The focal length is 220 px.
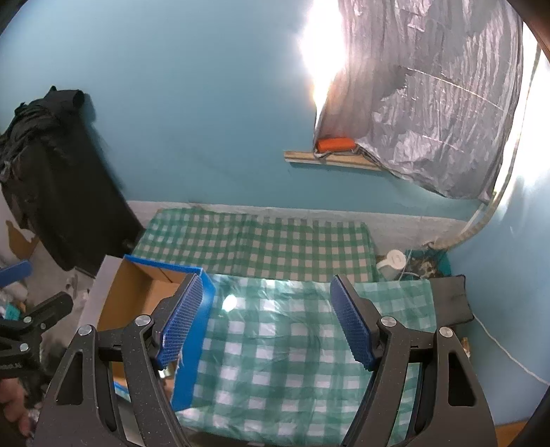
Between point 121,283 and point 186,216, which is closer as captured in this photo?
point 121,283

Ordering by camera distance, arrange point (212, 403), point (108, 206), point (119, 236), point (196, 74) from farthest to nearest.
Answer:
point (119, 236) → point (108, 206) → point (196, 74) → point (212, 403)

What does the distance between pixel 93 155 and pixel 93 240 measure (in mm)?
459

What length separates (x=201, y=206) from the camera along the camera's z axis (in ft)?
3.60

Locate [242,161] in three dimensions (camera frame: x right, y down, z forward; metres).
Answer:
(-0.133, -0.254, 0.853)

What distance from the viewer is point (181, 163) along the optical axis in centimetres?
88.4

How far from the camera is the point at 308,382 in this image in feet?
1.15

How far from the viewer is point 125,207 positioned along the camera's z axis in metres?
1.13

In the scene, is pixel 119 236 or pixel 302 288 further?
pixel 119 236

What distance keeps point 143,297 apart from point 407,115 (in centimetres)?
102.9

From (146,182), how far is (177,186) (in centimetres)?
19.8

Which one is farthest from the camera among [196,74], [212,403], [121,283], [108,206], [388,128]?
[108,206]

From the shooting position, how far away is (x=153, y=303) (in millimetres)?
463

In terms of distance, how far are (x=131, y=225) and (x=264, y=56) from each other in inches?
49.75

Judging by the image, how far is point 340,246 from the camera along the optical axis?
950 mm

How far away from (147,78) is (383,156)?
943 millimetres

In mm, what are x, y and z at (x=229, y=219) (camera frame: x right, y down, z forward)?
(-226, -17, 1054)

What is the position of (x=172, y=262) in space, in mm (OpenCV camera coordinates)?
(-487, 188, 937)

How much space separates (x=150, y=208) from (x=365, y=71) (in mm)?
1291

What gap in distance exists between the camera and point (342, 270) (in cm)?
87.9

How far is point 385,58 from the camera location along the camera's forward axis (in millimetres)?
488

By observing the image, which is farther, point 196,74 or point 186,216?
point 186,216

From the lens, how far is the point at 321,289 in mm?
487
